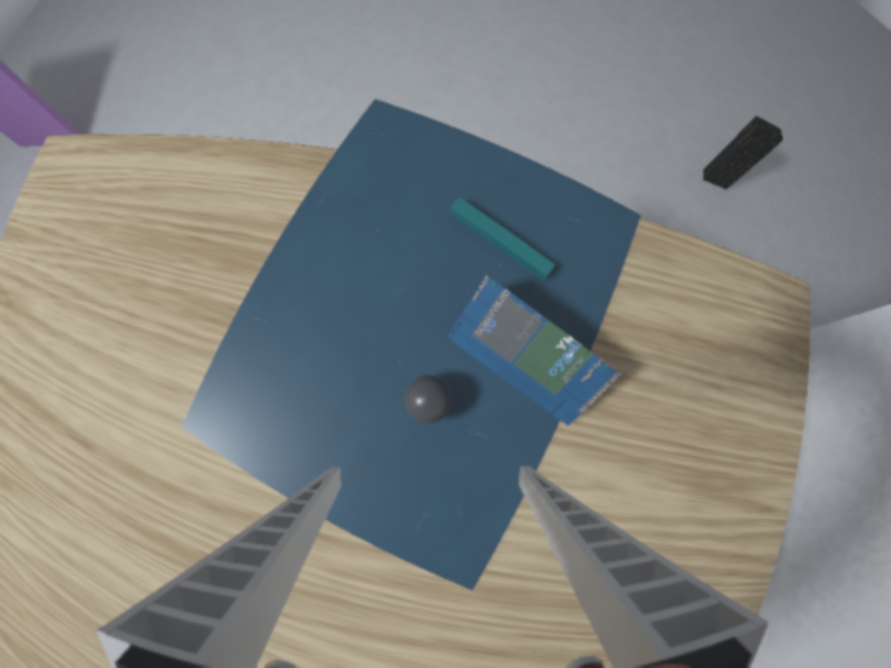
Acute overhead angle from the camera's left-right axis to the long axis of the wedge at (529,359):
37°
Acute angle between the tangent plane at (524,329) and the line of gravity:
45°
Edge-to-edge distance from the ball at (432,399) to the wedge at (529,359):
37 mm
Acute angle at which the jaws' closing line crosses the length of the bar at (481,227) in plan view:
38°
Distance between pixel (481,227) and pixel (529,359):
128 mm
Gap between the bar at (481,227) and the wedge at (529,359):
46 mm
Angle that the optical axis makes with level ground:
80°
